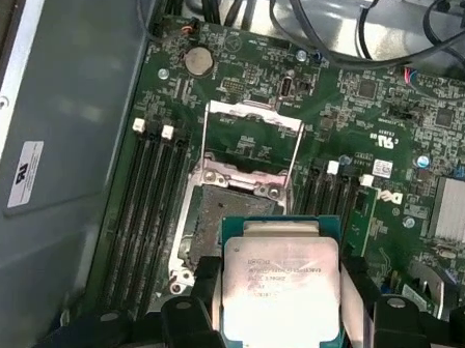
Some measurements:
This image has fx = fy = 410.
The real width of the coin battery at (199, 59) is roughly 2.1 centimetres.
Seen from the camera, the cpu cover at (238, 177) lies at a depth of 28.5 centimetres.
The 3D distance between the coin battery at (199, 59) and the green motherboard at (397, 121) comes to 14.8 centimetres.
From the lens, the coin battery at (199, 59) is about 29.4 centimetres away.
